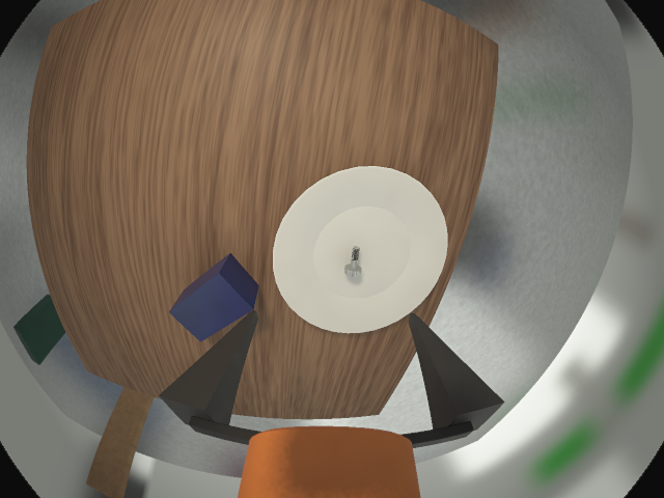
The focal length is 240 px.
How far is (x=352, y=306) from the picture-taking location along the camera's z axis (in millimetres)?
292

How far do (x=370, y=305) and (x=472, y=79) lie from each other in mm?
321

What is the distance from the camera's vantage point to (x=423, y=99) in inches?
8.41

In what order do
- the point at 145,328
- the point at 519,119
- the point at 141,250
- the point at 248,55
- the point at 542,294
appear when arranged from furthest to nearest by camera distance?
1. the point at 542,294
2. the point at 519,119
3. the point at 145,328
4. the point at 141,250
5. the point at 248,55

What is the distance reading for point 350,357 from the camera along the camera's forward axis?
34.1 centimetres

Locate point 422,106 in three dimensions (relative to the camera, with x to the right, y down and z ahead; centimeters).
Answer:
(10.0, -15.7, 21.7)

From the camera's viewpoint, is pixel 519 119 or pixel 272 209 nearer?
pixel 272 209

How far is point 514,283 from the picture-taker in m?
1.432

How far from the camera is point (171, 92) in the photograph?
172mm

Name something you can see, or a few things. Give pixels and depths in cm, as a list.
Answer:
- bolt (353, 267): 26.0 cm
- block (216, 299): 21.6 cm
- plate (385, 240): 26.8 cm

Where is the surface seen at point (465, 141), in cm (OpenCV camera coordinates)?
(16.2, -13.0, 23.8)

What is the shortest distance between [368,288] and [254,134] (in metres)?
0.219

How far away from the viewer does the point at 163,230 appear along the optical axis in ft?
0.745

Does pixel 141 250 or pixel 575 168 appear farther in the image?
pixel 575 168

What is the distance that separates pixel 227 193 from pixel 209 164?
0.122ft

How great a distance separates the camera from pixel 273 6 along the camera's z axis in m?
0.151

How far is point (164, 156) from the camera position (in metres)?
0.197

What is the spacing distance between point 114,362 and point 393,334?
0.532 meters
